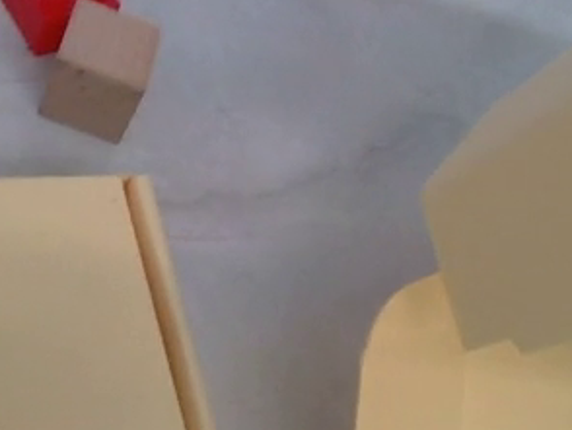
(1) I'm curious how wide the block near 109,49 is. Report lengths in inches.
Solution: 1.1 inches.
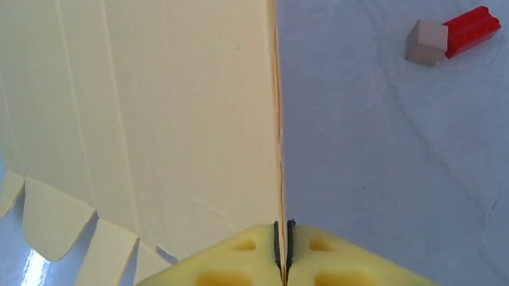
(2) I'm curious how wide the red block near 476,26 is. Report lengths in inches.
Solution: 1.3 inches.
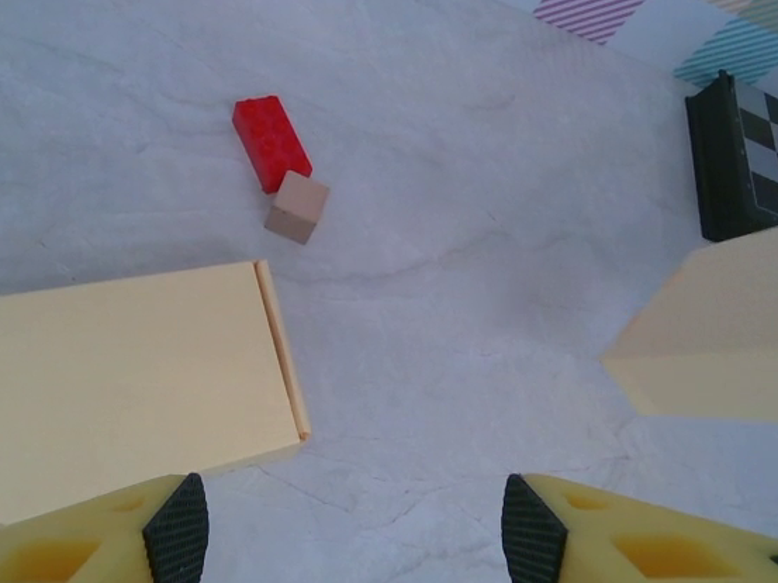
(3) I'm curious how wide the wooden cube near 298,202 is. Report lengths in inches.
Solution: 1.2 inches.
